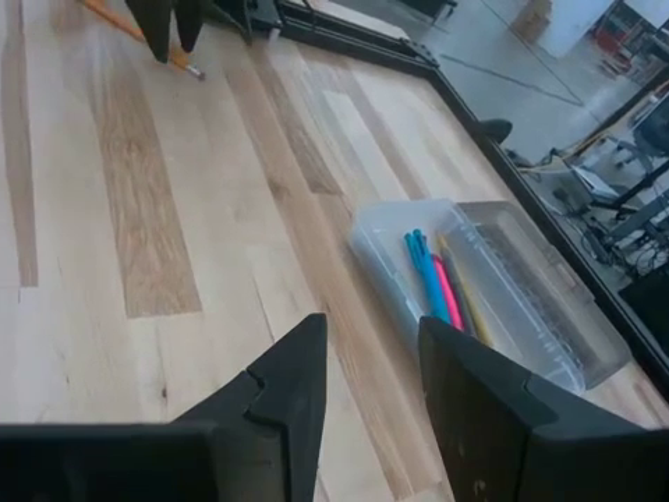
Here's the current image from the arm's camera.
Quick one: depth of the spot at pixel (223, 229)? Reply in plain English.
The picture puts the spot at pixel (223, 229) at a depth of 34.7cm.
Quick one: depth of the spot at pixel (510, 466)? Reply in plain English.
The picture puts the spot at pixel (510, 466) at a depth of 6.3cm.
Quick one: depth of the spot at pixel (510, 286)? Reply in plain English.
The picture puts the spot at pixel (510, 286) at a depth of 42.2cm.
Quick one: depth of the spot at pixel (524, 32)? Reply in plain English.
The picture puts the spot at pixel (524, 32) at a depth of 469.0cm.
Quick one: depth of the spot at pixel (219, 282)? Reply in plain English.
The picture puts the spot at pixel (219, 282) at a depth of 31.5cm.
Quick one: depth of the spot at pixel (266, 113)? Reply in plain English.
The picture puts the spot at pixel (266, 113) at a depth of 47.6cm.
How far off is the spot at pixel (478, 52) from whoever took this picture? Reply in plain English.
The range from the camera to the spot at pixel (478, 52) is 432.4cm.
